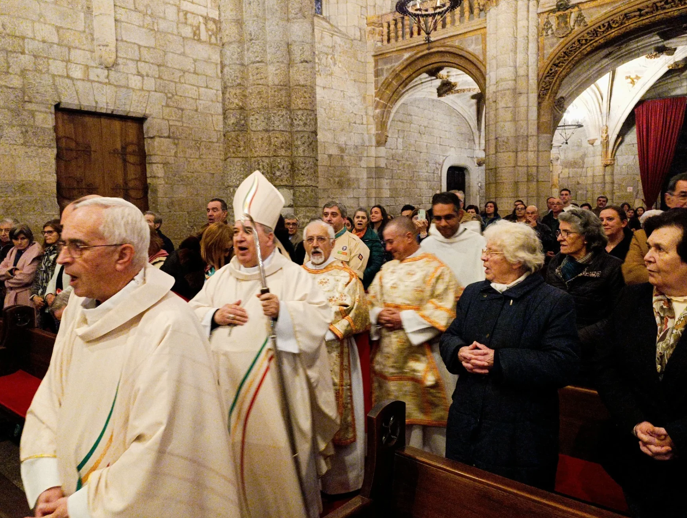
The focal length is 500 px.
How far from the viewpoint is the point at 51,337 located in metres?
3.52

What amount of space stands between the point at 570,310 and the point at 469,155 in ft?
48.5

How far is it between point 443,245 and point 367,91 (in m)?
9.74

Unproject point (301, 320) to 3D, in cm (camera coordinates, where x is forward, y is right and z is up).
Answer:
(229, -19, -28)

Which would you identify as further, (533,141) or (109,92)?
(533,141)

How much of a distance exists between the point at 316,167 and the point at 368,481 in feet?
12.2

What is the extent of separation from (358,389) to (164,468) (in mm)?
1749

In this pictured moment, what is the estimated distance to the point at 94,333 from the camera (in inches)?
56.8

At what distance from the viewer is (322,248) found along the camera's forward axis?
3016 millimetres

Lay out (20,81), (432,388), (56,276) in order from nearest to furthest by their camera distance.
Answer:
1. (432,388)
2. (56,276)
3. (20,81)

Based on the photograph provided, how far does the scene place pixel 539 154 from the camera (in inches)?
373

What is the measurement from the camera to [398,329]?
2719 millimetres

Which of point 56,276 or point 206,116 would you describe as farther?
point 206,116

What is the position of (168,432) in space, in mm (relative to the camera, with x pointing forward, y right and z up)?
(1320, -464, -458)

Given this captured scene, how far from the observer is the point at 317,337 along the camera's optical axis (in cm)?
234

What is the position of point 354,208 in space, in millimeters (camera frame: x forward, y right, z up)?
(12051, 266, 1229)

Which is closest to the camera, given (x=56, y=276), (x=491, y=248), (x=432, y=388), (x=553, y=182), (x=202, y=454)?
(x=202, y=454)

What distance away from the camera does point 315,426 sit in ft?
8.11

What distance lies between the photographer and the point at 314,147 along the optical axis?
5.03 metres

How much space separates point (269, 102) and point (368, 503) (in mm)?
3947

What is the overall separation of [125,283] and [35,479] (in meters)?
0.64

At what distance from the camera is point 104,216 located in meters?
1.44
